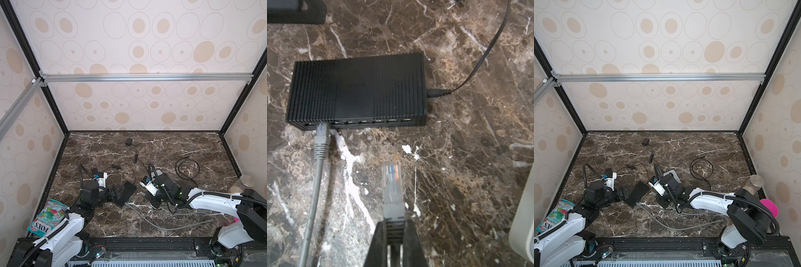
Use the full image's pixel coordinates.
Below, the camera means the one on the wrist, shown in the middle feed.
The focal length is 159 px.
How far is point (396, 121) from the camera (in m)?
0.16
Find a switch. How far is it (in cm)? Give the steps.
Pixel: (358, 89)
Edge pixels: (289, 94), (426, 88)
Apparent span = √((426 - 289)² + (94 - 88)²) = 137 px
True span ≈ 13.8 cm
Depth = focal length × true span / apparent span = 159 × 13.8 / 137 = 16.0 cm
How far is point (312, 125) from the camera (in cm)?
16.8
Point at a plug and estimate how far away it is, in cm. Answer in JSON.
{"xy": [391, 180], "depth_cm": 9.8}
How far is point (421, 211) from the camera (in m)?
0.15
